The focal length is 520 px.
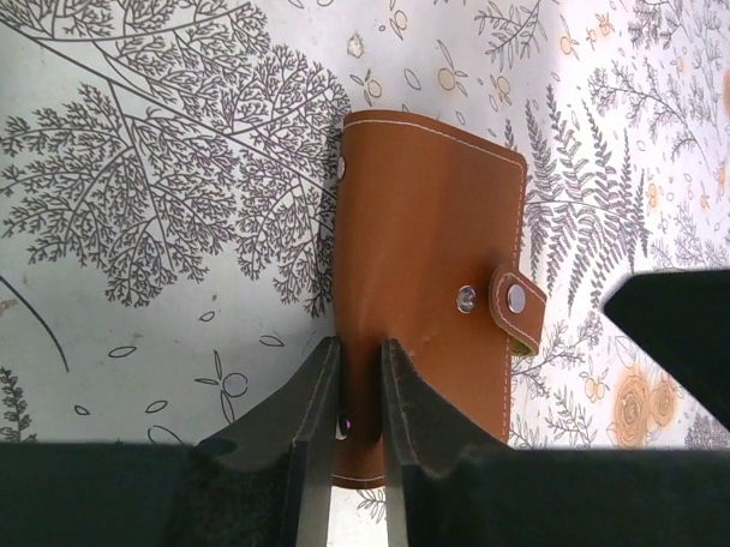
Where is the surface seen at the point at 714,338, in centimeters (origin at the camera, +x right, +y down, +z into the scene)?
(7.7, 1.4, 11.2)

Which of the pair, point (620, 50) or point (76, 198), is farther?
point (620, 50)

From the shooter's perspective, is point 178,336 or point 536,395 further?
point 536,395

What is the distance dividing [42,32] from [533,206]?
0.588ft

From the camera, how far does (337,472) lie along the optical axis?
139 millimetres

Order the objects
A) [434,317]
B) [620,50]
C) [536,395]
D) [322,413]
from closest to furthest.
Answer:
[322,413], [434,317], [536,395], [620,50]

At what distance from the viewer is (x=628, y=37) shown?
0.914ft

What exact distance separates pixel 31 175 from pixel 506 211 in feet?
0.445

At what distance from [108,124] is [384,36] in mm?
93

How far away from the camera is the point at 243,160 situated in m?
0.137

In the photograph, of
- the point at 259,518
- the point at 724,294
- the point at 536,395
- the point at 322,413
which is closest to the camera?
the point at 259,518

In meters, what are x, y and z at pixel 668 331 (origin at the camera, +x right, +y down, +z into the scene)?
(0.071, 0.014, 0.119)

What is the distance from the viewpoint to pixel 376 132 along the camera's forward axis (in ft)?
0.475

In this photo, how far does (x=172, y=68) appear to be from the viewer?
12.6 centimetres

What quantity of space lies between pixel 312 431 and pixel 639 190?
10.45 inches

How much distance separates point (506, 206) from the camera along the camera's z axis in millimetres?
175

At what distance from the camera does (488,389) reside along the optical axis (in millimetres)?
173

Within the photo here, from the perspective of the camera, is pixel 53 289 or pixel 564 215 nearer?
pixel 53 289

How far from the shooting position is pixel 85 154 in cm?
11.4

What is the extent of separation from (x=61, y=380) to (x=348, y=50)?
120 mm

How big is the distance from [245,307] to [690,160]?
320mm

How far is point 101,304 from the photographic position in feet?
0.376

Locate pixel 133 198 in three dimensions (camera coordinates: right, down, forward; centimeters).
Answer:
(-5.3, -1.7, 11.9)
